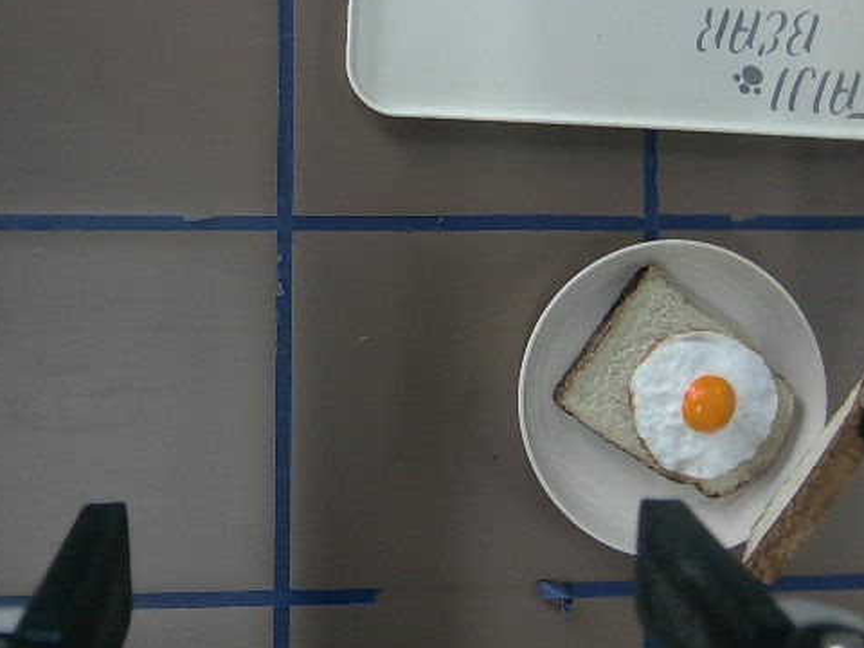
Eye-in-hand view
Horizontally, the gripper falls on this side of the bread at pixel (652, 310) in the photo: left
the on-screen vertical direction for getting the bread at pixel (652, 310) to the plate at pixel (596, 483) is down
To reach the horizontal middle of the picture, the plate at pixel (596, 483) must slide left.
